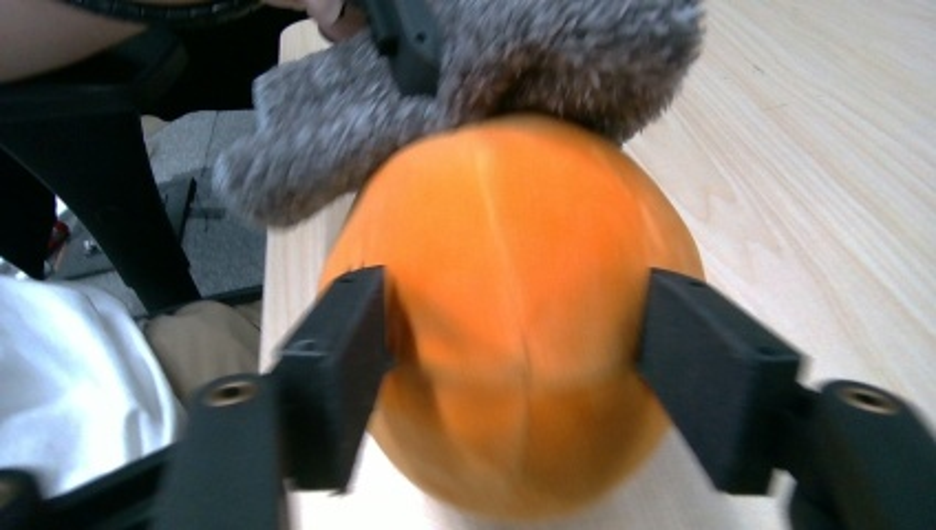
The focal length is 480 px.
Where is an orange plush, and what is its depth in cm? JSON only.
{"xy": [517, 226], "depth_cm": 9.4}
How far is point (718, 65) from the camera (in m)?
0.344
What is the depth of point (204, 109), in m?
1.291
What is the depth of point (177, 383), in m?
0.301
